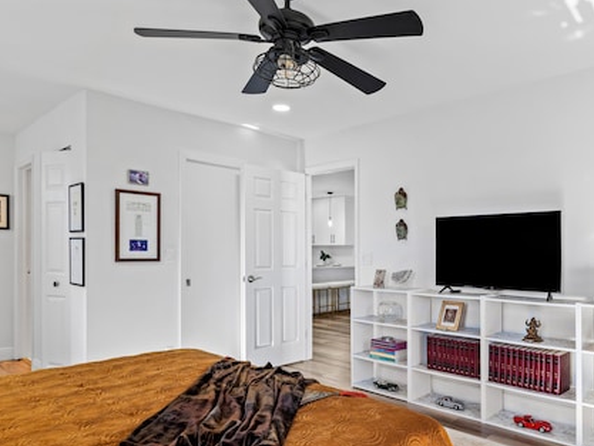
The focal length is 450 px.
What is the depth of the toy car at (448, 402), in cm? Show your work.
Opposite edges: (435, 399), (465, 407)
Real span ≈ 24.6 cm
Span in the image = √((465 - 435)² + (407 - 399)²) = 31 px
Distance = focal length · real span / span in the image = 450 · 24.6 / 31 = 357.1 cm
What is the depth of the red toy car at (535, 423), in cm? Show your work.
Opposite edges: (512, 418), (552, 428)
Real span ≈ 29.2 cm
Span in the image = √((552 - 512)² + (428 - 418)²) = 41 px
Distance = focal length · real span / span in the image = 450 · 29.2 / 41 = 320.5 cm
